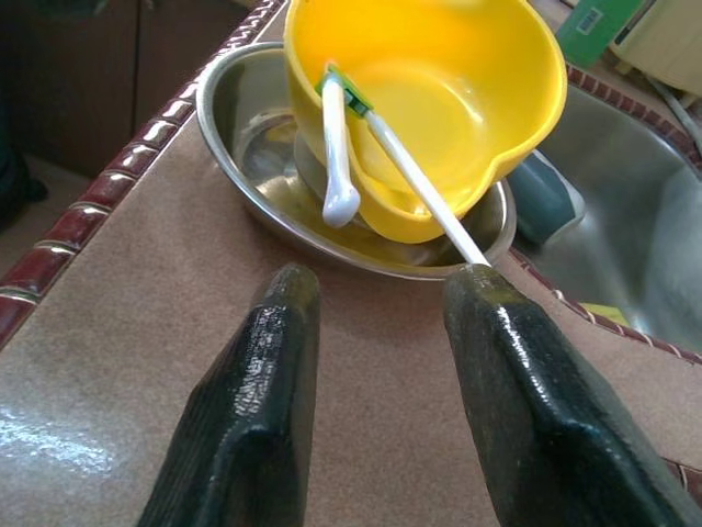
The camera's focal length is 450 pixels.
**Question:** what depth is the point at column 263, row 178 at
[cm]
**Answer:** The point at column 263, row 178 sits about 19.1 cm away.

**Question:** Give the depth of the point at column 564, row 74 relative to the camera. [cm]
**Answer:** Depth: 18.5 cm.

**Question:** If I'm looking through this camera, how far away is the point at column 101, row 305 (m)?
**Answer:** It's roughly 0.131 m from the lens.

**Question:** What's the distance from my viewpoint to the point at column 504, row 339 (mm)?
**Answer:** Roughly 68 mm from the viewpoint.

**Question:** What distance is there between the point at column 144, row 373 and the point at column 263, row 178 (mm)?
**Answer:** That's roughly 97 mm.

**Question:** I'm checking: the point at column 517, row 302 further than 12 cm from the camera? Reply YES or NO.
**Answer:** NO

